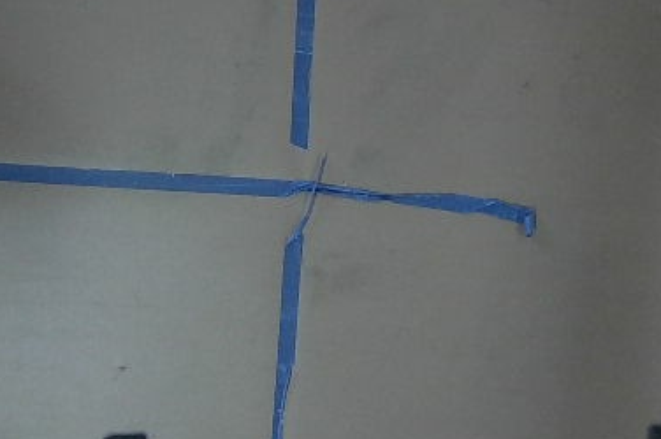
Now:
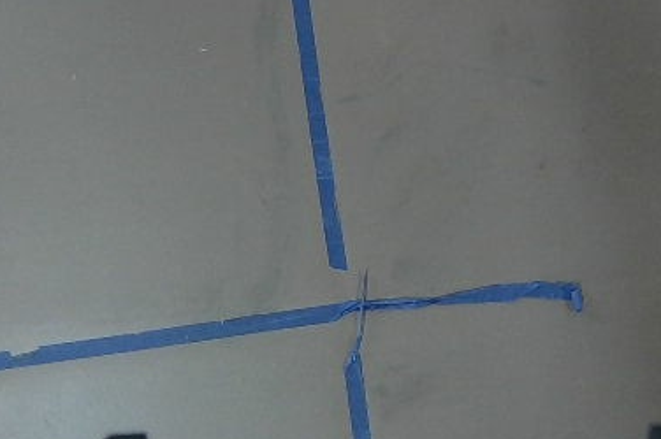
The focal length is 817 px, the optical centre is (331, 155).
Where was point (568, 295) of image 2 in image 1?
[521, 219]
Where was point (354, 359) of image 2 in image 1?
[296, 237]
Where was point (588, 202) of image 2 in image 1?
[563, 131]
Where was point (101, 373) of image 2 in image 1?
[44, 200]
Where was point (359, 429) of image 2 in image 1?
[288, 305]
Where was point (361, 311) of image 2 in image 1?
[312, 193]
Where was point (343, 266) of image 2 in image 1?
[304, 144]
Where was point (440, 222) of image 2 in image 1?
[410, 120]
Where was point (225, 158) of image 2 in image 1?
[206, 12]
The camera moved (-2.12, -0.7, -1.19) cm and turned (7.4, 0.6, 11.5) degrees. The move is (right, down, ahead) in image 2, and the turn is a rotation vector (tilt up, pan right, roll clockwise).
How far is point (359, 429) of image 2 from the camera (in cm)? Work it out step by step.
Match in image 1: (288, 305)
Lens distortion: small
With the camera's turn undone = (288, 305) rotated by (-7.4, -0.6, -11.5) degrees = (321, 423)
Disparity in x = 321 - 359 = -38 px
Pixels from centre = 321 - 331 = -10 px
Depth = (focal length * move right - pixels from centre * move ahead) / disparity = (817 * (-2.12) - (-10) * (-1.19)) / (-38) = (-1732.04 - 11.9) / (-38) = -1743.94 / (-38) = 45.9 cm
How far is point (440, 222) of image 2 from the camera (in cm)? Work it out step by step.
Match in image 1: (410, 120)
Lens distortion: small
With the camera's turn undone = (410, 120) rotated by (-7.4, -0.6, -11.5) degrees = (404, 211)
Disparity in x = 404 - 440 = -36 px
Pixels from centre = 404 - 331 = 73 px
Depth = (focal length * move right - pixels from centre * move ahead) / disparity = (817 * (-2.12) - 73 * (-1.19)) / (-36) = (-1732.04 - (-86.87)) / (-36) = -1645.17 / (-36) = 45.7 cm
